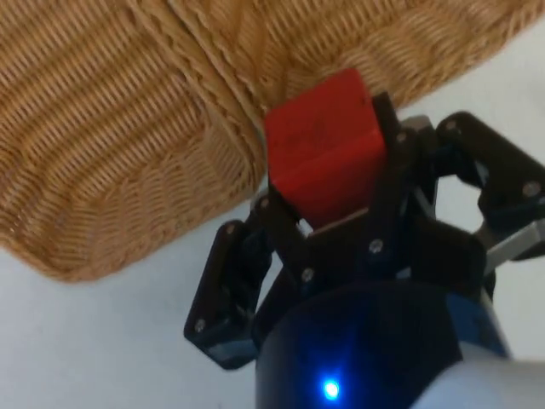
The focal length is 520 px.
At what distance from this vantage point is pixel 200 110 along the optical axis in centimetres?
37.2

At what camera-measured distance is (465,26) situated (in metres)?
0.32

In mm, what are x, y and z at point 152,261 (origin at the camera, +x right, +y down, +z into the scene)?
(-109, 43, 465)

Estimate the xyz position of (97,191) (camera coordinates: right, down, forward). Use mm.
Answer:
(-139, -18, 408)

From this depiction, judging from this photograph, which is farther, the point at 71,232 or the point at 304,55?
the point at 71,232

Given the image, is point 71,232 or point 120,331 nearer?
point 71,232

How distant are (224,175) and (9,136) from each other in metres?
0.16

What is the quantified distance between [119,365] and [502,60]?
0.46m

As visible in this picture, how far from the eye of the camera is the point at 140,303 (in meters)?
0.50

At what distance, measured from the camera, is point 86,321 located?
50.9 cm

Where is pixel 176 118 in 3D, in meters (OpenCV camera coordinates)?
(-0.071, -0.069, 0.375)

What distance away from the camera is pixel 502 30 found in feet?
0.98

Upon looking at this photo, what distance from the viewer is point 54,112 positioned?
1.202 ft

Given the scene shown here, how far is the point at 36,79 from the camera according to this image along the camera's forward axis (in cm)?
35.2

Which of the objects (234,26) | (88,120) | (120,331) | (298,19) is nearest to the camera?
(234,26)

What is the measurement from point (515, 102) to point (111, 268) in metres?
0.32

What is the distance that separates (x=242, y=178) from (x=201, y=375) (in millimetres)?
310

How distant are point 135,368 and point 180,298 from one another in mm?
121

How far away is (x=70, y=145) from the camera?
383 mm

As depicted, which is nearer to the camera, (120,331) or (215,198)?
(215,198)

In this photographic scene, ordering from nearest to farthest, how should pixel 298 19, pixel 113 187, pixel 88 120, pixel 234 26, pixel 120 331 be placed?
pixel 234 26 < pixel 298 19 < pixel 88 120 < pixel 113 187 < pixel 120 331

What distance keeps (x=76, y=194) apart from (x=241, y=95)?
18.0 centimetres

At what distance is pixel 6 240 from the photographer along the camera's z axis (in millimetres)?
367
